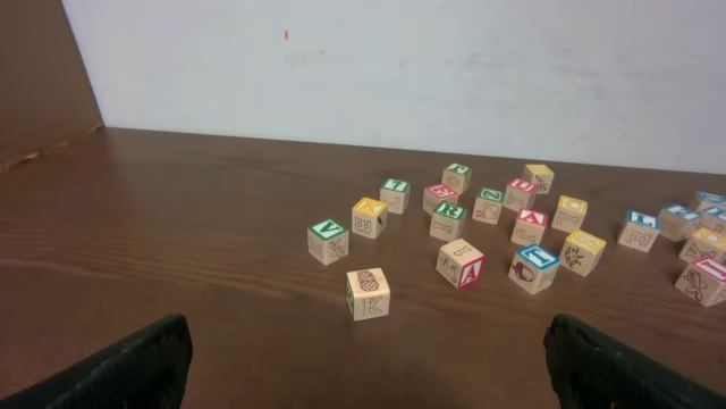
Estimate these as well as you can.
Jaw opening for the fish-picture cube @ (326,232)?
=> 3.9cm
